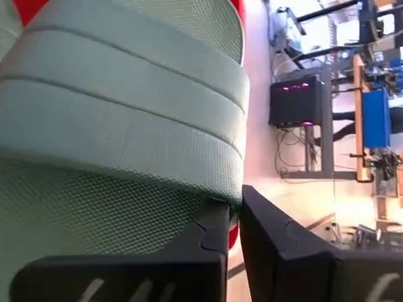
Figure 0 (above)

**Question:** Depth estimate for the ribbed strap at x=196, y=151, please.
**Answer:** 9.7 centimeters.

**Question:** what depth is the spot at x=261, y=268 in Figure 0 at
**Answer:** 7.0 centimeters.

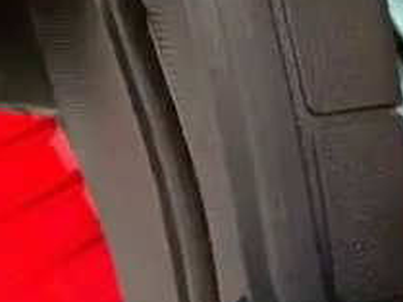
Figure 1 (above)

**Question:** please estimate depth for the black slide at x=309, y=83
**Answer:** 8.2 centimeters.

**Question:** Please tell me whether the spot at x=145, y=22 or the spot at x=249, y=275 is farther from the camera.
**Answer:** The spot at x=145, y=22.

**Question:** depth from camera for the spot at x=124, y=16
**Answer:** 18.2 centimeters.

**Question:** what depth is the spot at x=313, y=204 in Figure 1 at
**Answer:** 8.2 centimeters.

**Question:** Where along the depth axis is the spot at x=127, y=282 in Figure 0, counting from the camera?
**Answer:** 3.6 centimeters.

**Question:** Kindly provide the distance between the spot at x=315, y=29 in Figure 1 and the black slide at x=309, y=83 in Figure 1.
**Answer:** 0.7 centimeters.

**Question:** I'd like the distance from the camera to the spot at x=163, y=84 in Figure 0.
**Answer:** 10.5 centimeters.

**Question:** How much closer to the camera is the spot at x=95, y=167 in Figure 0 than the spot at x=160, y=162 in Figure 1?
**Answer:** 10.8 centimeters.

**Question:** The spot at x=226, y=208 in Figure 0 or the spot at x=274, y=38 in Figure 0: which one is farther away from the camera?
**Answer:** The spot at x=274, y=38 in Figure 0.

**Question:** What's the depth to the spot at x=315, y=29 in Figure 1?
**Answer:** 8.2 centimeters.

